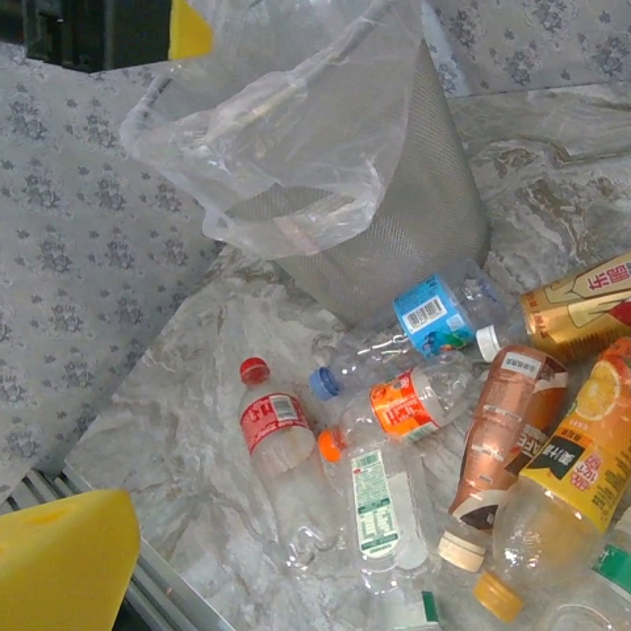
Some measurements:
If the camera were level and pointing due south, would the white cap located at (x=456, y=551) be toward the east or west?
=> west
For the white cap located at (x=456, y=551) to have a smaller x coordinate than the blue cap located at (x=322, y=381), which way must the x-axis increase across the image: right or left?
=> left
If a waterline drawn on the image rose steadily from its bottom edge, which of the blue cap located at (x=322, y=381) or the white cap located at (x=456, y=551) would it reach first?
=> the white cap
